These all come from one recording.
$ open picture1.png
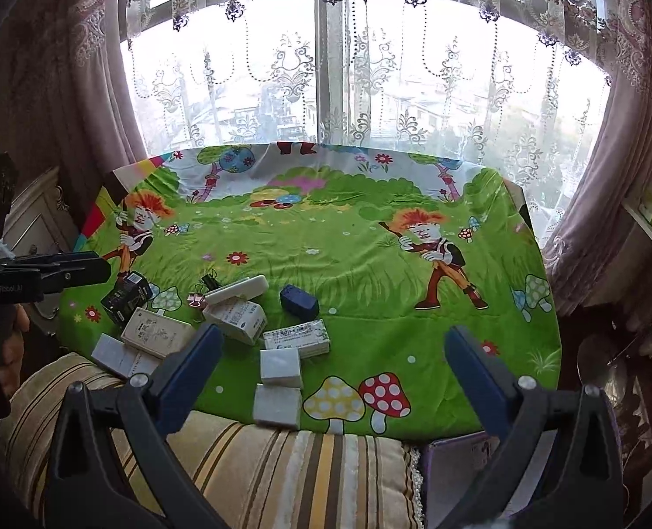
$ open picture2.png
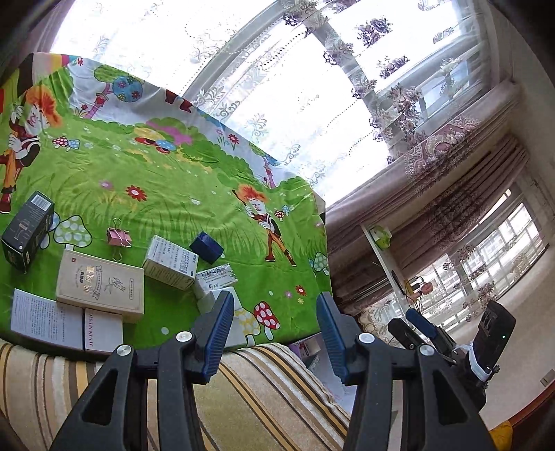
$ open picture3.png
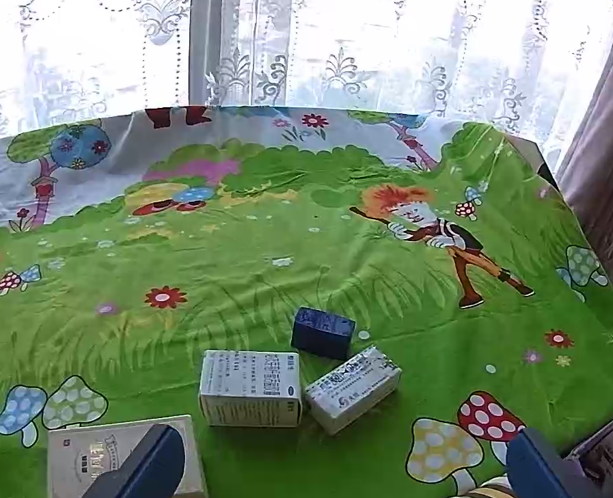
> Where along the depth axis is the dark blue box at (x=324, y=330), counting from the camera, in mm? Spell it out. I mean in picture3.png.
three hundred thirty-four millimetres
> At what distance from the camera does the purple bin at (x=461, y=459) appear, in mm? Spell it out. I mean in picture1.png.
two hundred four millimetres
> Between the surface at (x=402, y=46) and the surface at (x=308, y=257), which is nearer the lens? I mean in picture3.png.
the surface at (x=308, y=257)
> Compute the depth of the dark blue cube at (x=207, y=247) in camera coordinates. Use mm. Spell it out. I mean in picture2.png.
three hundred twenty-seven millimetres
